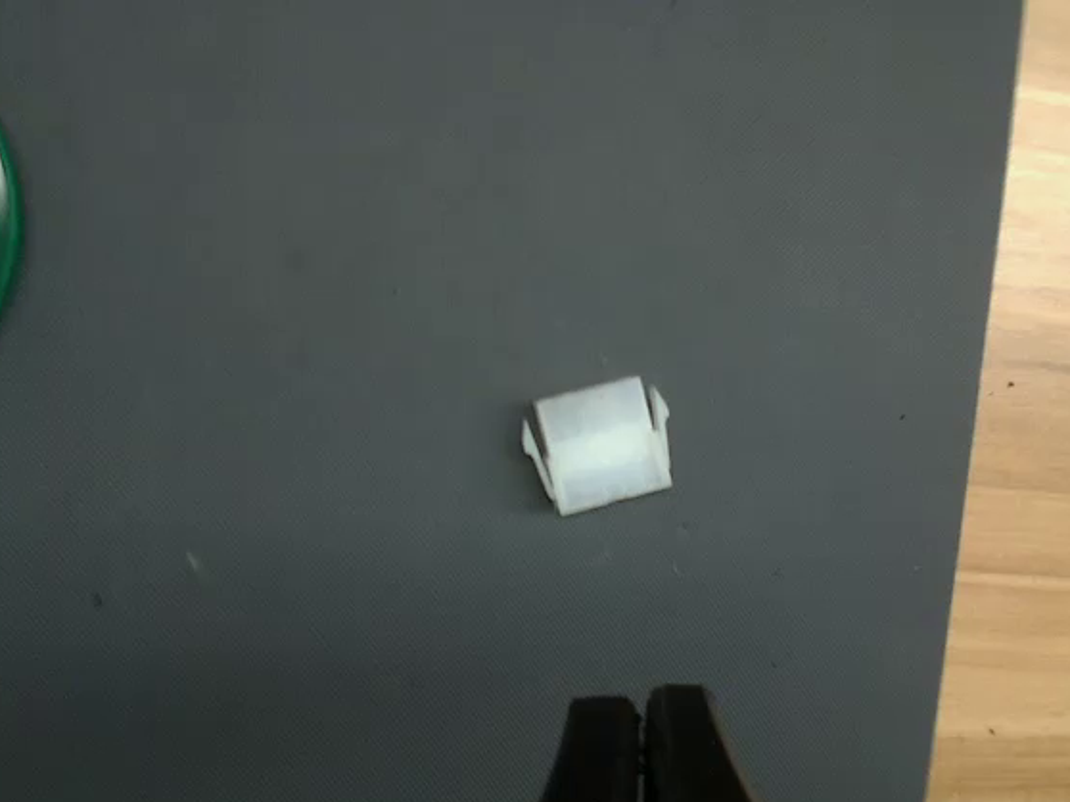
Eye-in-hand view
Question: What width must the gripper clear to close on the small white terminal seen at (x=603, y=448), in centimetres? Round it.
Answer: 3 centimetres.

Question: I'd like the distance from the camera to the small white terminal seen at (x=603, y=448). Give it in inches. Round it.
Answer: 9 inches.

